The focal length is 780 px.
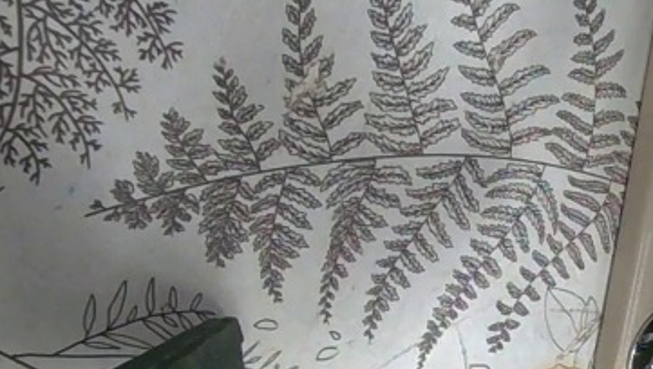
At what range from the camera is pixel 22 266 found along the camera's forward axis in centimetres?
13.5

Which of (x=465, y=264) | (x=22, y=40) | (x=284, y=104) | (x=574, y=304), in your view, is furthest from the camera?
(x=574, y=304)

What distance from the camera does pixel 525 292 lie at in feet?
0.623

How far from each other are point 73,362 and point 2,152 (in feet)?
0.126

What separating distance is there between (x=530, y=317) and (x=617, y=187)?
41 mm

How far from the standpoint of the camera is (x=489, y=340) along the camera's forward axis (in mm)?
189

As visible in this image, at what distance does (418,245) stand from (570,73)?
5.4cm

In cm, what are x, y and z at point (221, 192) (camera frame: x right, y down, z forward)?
(-1.8, 0.2, 14.7)

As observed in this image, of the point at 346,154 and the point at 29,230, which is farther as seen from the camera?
the point at 346,154

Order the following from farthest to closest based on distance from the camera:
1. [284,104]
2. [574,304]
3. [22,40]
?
1. [574,304]
2. [284,104]
3. [22,40]

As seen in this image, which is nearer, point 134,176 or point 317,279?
point 134,176

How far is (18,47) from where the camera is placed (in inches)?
5.00

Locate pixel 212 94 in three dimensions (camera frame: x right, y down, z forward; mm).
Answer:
(-19, -15, 142)

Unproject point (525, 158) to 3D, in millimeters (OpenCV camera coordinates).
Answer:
(47, -6, 178)

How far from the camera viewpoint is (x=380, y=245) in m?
0.166

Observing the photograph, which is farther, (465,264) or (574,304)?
(574,304)

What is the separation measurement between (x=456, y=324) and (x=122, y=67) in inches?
3.72

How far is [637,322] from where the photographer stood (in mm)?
201

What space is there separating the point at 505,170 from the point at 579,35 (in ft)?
0.118

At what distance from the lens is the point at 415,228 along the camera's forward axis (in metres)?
0.169

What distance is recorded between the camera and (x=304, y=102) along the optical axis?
150mm

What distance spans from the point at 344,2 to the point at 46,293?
72 mm

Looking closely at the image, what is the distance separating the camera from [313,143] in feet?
0.501
